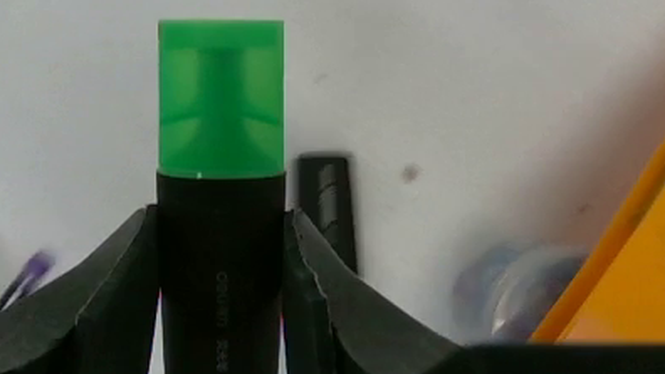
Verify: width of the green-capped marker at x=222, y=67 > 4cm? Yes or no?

No

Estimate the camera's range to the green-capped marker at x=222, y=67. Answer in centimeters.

12.8cm

